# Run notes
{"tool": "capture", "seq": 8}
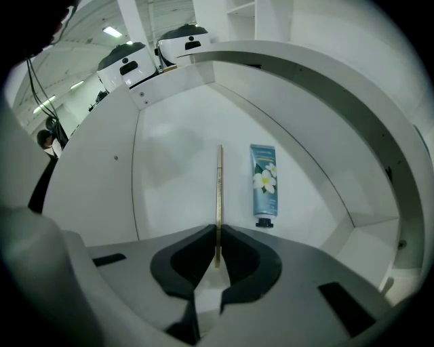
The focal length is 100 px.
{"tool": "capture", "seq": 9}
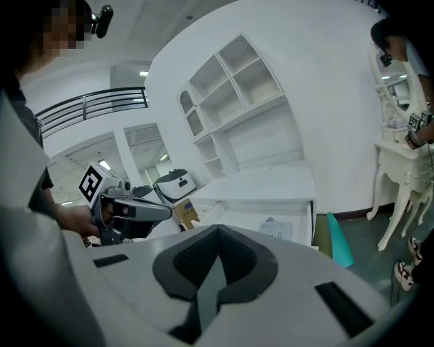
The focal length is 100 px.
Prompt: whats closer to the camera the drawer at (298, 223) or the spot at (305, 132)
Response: drawer at (298, 223)

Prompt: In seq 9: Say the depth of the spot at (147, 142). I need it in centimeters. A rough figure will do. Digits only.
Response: 314

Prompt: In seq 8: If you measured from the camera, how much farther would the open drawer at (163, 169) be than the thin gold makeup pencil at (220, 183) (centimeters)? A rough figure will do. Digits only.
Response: 2

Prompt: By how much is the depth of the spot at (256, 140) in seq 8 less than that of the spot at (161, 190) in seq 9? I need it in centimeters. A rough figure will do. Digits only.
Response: 133

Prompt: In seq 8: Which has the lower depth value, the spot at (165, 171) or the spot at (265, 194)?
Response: spot at (265, 194)

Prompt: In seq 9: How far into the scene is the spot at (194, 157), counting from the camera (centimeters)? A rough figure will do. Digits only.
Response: 165

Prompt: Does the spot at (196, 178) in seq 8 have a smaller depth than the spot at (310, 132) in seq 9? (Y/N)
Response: Y

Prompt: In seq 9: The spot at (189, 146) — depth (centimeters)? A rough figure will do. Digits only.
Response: 161

